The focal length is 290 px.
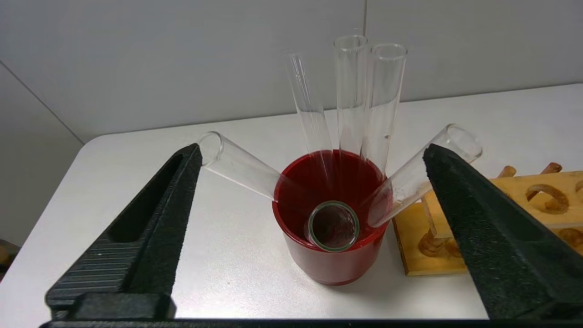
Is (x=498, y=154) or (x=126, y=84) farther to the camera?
(x=126, y=84)

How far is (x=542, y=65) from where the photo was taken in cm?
34.4

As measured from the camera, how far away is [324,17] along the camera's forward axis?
0.982 feet

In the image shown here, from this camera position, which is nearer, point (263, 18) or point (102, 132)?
point (263, 18)

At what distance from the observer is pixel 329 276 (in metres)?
0.22

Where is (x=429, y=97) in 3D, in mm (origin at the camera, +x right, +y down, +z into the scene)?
(183, -84, 379)

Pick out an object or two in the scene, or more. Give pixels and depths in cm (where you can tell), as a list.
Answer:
- dark red cup [328,263]: 19.9 cm
- long wooden tube rack [524,205]

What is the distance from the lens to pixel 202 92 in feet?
1.22

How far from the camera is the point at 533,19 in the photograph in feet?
0.99

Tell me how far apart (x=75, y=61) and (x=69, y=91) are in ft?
0.18

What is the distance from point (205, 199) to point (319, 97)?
188mm

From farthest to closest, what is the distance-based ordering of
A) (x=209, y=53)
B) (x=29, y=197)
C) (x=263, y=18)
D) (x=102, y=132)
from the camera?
(x=29, y=197)
(x=102, y=132)
(x=209, y=53)
(x=263, y=18)

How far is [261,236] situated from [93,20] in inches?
11.06

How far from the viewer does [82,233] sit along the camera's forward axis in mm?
324

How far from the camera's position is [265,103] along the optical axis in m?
0.39

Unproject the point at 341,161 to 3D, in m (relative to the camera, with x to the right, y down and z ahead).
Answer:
(0.040, 0.000, 0.225)

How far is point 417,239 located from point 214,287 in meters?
0.18

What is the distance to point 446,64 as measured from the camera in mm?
341
